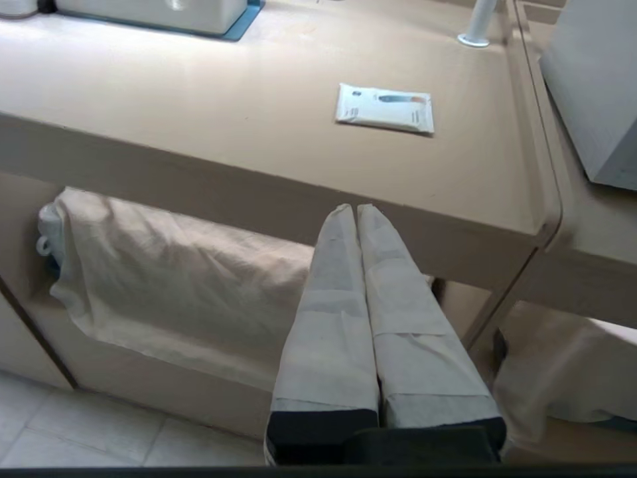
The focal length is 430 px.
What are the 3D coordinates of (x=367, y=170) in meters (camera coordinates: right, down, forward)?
(0.053, -0.075, 0.476)

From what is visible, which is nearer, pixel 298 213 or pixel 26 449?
pixel 298 213

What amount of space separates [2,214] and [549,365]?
99.6cm

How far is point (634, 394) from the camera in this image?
2.343ft

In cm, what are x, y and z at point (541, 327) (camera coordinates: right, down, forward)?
(39.6, 15.7, 76.2)

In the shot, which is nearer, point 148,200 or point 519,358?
point 148,200

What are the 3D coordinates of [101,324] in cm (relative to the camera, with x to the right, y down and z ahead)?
(-43.4, 17.0, 86.1)

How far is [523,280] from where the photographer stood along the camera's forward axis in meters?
0.48

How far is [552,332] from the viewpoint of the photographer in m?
0.74

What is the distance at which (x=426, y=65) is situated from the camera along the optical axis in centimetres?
67.9

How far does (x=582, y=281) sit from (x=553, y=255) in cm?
5.0

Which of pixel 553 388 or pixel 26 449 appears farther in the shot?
pixel 26 449

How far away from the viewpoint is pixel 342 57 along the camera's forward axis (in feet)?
2.21

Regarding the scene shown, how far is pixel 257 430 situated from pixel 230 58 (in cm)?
83.1

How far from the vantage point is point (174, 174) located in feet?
1.60

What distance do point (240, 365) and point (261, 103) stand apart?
507 millimetres

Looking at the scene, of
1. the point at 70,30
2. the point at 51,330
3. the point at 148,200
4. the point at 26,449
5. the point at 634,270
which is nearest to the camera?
the point at 634,270

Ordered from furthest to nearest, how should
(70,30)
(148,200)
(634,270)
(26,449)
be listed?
(26,449) > (70,30) > (148,200) > (634,270)

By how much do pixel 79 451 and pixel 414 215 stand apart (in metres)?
1.09

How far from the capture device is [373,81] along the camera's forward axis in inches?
24.59

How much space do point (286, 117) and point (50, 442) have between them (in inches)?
41.87

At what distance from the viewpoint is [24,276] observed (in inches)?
33.64

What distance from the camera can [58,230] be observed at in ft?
2.70
